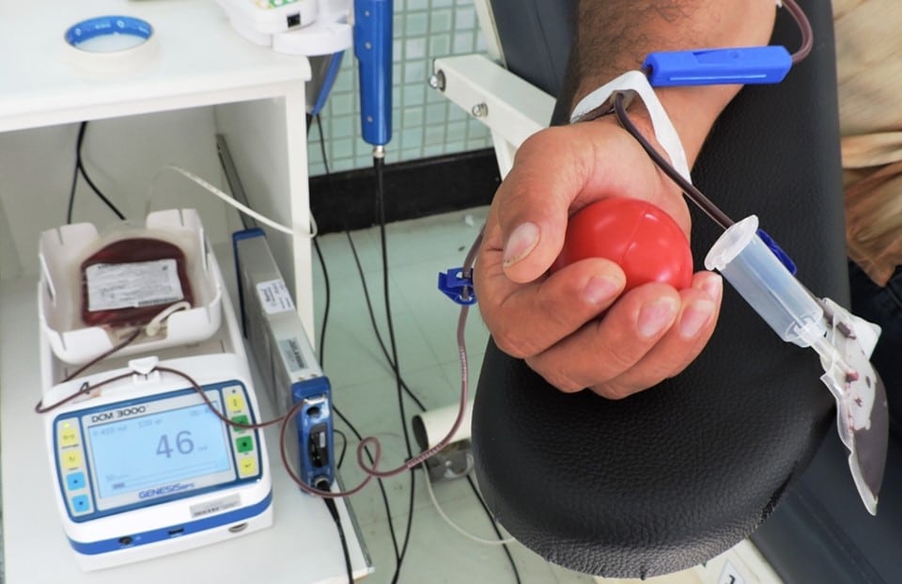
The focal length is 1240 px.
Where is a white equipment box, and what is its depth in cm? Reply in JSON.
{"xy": [151, 424], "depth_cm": 115.7}
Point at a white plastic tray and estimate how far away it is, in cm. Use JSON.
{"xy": [69, 288], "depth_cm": 131.7}
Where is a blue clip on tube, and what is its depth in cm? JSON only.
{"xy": [718, 66], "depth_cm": 95.8}
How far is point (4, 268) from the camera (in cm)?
157.7
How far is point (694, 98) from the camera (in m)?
1.022
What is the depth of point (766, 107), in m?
1.036
